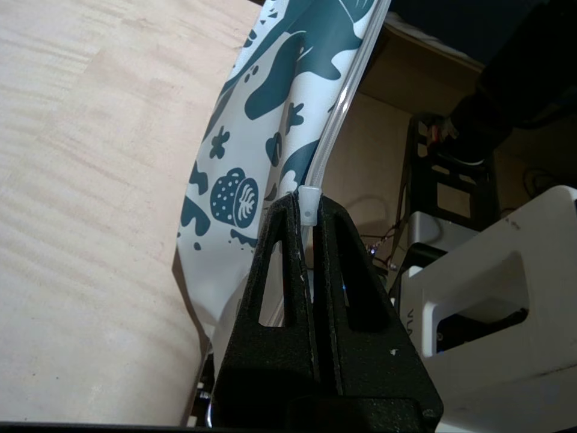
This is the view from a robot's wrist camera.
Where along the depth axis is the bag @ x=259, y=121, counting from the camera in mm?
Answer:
163 mm.
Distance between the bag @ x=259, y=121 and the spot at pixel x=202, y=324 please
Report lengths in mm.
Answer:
107 mm.
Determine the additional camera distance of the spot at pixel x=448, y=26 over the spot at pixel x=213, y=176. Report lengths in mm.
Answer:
1100 mm.
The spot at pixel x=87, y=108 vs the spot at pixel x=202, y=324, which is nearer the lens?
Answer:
The spot at pixel x=202, y=324.
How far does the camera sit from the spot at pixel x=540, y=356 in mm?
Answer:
278 mm.
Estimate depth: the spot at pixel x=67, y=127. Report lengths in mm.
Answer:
231 mm.
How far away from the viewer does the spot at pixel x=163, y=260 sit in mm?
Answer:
213 mm.
